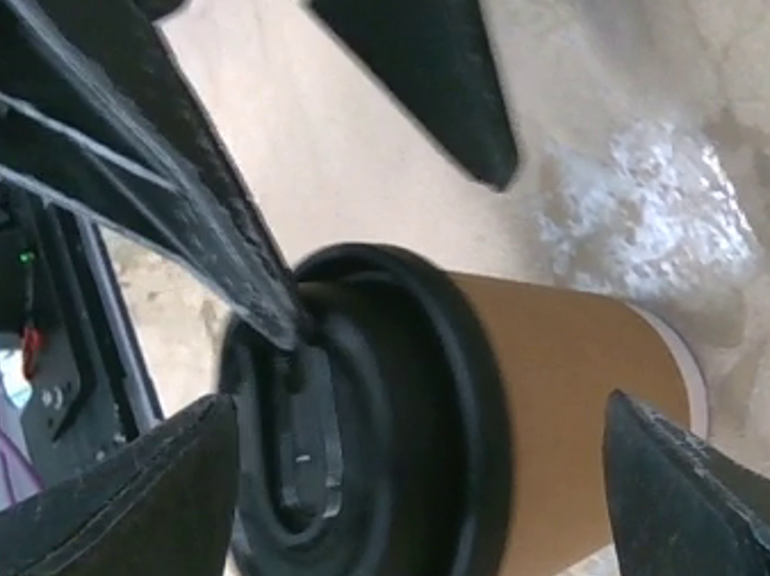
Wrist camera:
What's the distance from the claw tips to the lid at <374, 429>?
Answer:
It's 1.3 cm.
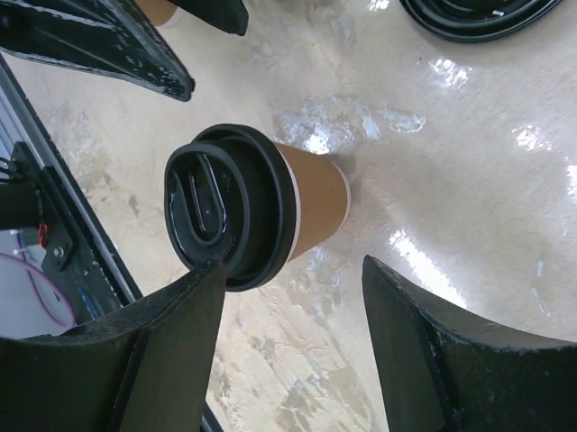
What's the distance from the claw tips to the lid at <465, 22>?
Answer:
It's 15.0 cm.
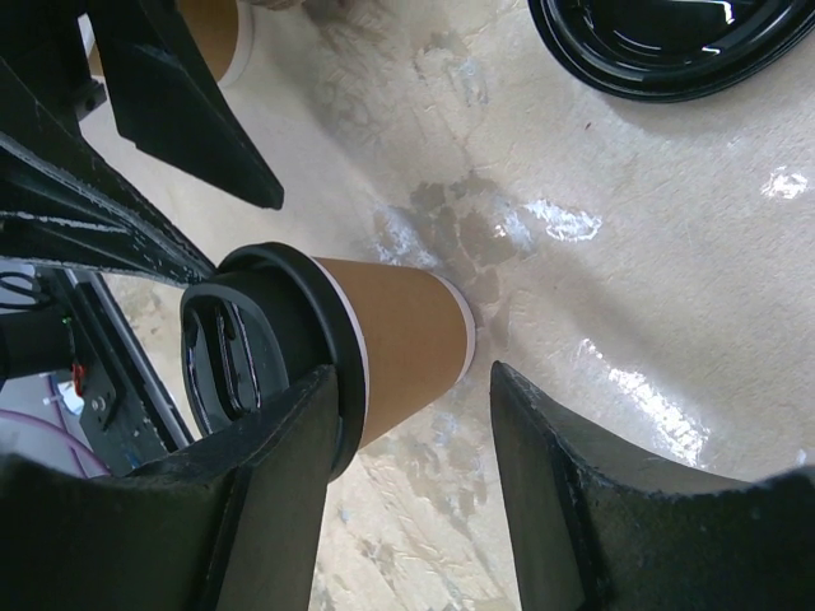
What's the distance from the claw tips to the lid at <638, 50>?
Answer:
It's 12.5 cm.
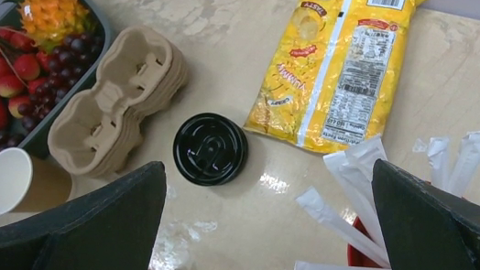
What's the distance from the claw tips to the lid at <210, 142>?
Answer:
It's 31.8 cm.
